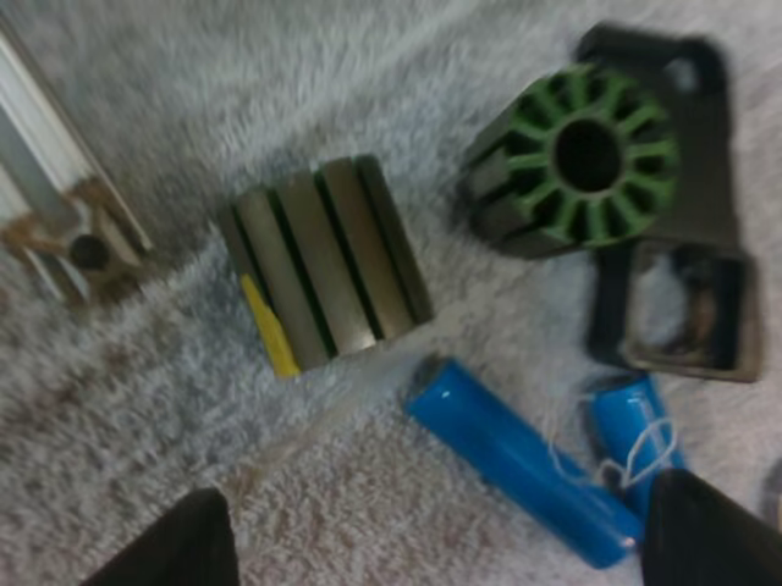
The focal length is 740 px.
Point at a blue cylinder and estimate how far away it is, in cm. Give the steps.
Pixel: (457, 409)
Edges: (429, 385), (627, 552)
Span in the image = sqrt((627 - 429)^2 + (552 - 385)^2) = 259 px
Real span ≈ 6.4 cm
Depth = focal length * real span / span in the image = 740 * 6.4 / 259 = 18.3 cm
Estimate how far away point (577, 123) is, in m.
0.167
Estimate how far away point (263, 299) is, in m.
0.159
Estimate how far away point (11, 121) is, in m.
0.161
